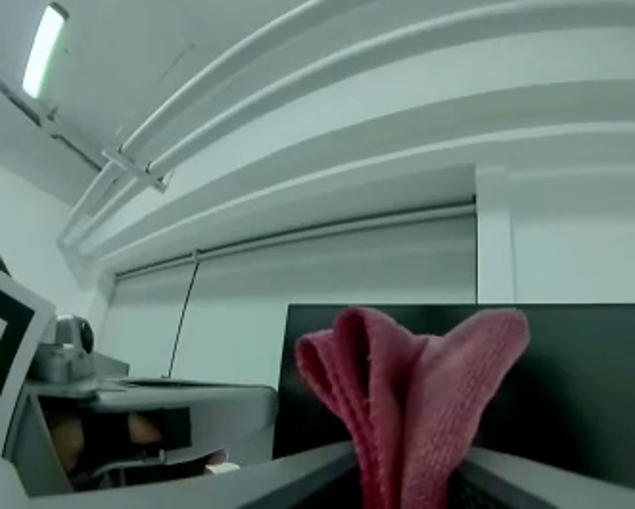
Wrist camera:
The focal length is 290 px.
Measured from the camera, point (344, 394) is 3.5 inches away.
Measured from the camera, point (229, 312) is 63.7 inches away.
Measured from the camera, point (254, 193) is 64.3 inches away.
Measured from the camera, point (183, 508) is 2.1 inches away.
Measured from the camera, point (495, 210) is 28.7 inches away.
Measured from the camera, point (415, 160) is 39.3 inches away.
